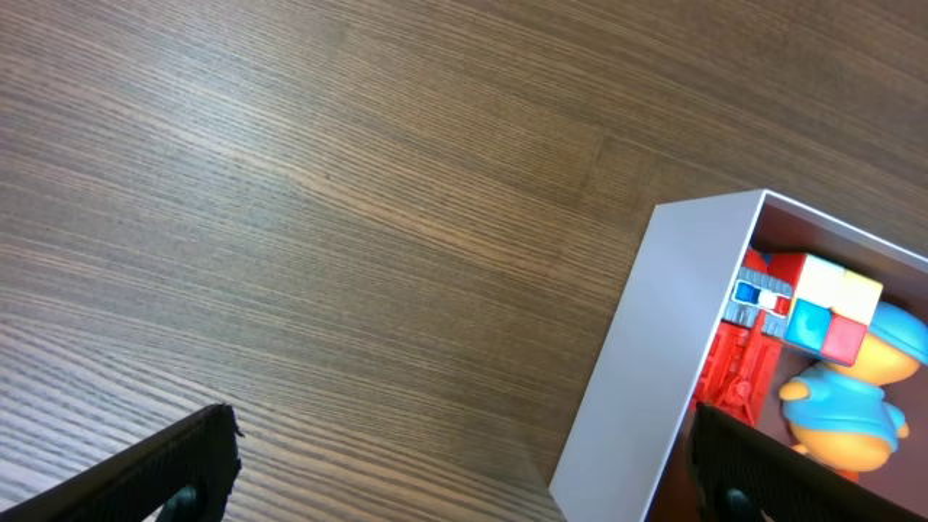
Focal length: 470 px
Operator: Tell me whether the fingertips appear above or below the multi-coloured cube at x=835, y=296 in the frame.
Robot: The fingertips appear below the multi-coloured cube at x=835, y=296 in the frame.
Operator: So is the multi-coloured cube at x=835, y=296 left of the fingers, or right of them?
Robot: I'm going with right.
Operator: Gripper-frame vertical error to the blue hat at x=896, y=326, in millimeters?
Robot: You'd move 76 mm down.
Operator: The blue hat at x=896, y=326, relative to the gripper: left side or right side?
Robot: Right!
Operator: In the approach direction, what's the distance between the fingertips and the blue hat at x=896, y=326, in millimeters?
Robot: 150 mm from the fingertips.
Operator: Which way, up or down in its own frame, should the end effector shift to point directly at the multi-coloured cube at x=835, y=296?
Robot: Shift down.
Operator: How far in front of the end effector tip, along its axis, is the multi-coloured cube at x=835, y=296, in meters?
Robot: 0.146 m in the pointing direction.
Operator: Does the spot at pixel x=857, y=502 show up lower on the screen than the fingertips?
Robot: Yes.
